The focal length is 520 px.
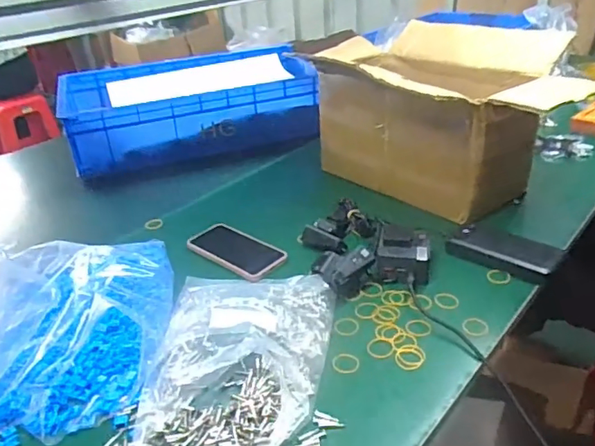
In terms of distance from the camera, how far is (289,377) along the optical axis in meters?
0.59

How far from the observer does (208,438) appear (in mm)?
536

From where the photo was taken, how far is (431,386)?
1.917 ft

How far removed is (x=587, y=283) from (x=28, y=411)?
4.672 ft

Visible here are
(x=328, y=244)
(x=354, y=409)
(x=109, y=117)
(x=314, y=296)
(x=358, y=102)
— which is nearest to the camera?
(x=354, y=409)

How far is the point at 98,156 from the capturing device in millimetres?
1178

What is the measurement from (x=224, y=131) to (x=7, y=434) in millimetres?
826

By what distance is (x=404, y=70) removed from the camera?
1.12 metres

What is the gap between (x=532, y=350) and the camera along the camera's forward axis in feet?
5.04

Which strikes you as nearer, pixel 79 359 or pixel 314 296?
pixel 79 359

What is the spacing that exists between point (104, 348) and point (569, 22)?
1587mm

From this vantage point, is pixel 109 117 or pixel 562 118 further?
pixel 562 118

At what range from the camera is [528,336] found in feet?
5.07

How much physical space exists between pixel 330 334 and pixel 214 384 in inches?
6.15

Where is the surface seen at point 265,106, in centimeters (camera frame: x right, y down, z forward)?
(-7.6, -27.5, 124.4)

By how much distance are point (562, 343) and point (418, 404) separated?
3.828 feet

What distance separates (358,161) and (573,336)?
3.119ft

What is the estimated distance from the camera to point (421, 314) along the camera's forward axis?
68.9cm

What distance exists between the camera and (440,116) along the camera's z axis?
849 mm

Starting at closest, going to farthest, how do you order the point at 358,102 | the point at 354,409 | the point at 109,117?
the point at 354,409 → the point at 358,102 → the point at 109,117

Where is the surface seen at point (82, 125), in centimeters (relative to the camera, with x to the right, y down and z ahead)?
(-47.4, -21.5, 113.9)

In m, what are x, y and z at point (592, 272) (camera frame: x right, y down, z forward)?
(0.812, 0.136, 1.473)

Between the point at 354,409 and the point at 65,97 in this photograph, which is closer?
the point at 354,409
